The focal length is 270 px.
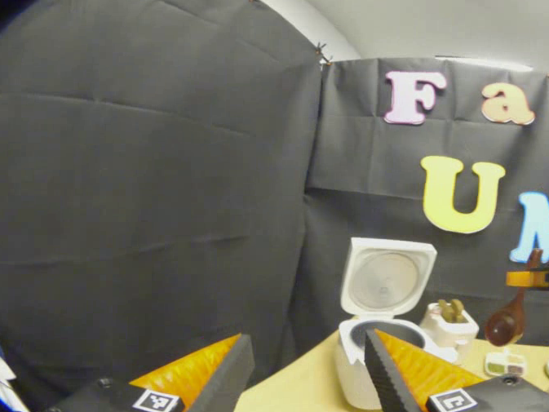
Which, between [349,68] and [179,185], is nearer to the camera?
[179,185]

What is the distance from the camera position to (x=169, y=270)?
2.312 ft

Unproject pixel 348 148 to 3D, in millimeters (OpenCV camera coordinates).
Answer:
(329, -302, 1117)

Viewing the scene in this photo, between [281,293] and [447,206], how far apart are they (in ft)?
2.687

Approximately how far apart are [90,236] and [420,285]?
87.8 cm

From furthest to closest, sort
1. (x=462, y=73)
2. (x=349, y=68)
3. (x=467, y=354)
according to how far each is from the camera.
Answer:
(x=349, y=68), (x=462, y=73), (x=467, y=354)

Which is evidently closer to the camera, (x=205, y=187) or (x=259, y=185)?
(x=205, y=187)

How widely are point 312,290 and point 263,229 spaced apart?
0.406 metres

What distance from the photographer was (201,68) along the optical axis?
28.12 inches

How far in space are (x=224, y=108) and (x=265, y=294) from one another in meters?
0.827

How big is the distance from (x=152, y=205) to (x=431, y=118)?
1117 millimetres

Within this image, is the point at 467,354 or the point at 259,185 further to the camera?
the point at 259,185

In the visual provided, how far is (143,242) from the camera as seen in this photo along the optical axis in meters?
0.642

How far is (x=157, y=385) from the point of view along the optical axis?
0.253 ft

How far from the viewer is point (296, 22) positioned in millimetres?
1828

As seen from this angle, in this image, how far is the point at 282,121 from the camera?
3.432 ft

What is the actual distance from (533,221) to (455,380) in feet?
3.411

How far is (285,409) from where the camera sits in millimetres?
424

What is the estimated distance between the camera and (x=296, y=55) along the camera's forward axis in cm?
106.9

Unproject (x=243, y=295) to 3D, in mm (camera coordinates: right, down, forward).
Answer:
(-126, 384, 934)

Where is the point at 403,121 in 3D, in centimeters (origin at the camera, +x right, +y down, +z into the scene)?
(55.5, -43.3, 99.4)

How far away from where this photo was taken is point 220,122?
80.9 cm

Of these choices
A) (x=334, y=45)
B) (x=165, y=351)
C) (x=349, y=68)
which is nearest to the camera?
(x=165, y=351)
